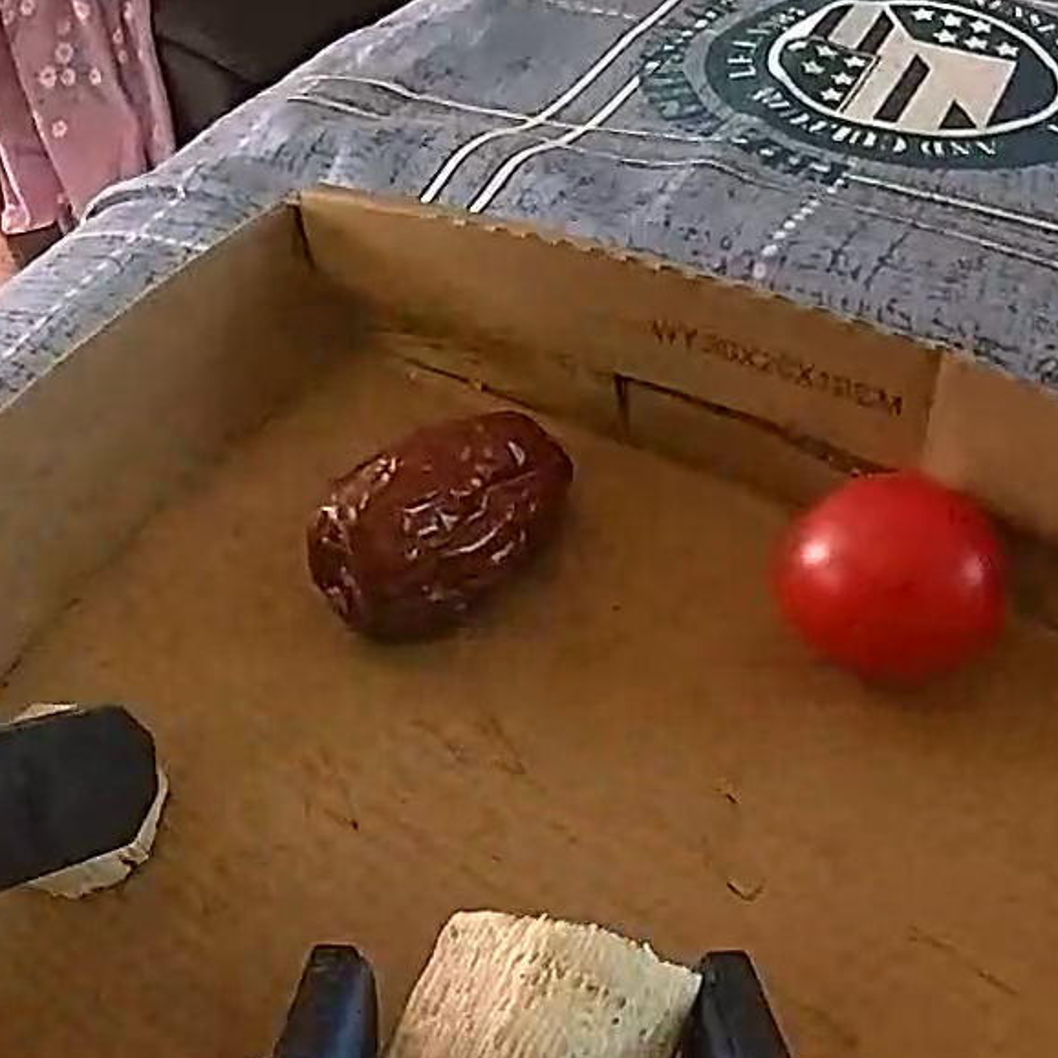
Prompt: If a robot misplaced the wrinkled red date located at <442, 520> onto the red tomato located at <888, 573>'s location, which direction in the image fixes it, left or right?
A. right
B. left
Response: B.

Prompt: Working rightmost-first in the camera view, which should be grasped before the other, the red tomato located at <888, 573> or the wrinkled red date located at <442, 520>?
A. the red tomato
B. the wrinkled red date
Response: A.

